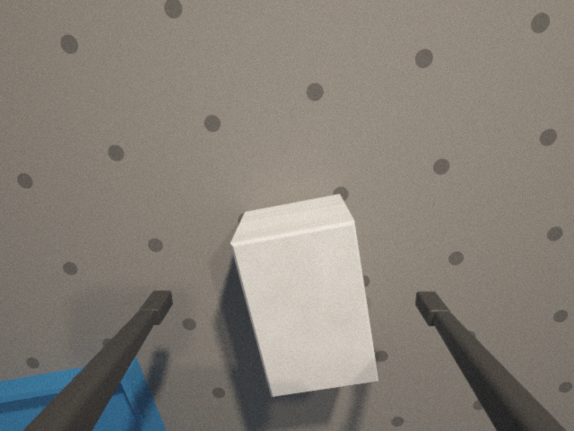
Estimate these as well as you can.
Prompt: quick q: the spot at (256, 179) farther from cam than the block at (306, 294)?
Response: yes

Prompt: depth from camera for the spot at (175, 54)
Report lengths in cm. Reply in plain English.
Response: The spot at (175, 54) has a depth from the camera of 16.3 centimeters.

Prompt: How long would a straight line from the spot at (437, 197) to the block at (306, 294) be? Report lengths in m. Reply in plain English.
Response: The block at (306, 294) lies at a distance from the spot at (437, 197) of about 0.091 meters.

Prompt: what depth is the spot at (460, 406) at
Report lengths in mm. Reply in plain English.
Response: In camera coordinates, the spot at (460, 406) has a depth of 222 millimeters.

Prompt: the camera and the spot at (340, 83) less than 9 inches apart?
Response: yes

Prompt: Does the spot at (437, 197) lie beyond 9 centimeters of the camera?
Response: yes

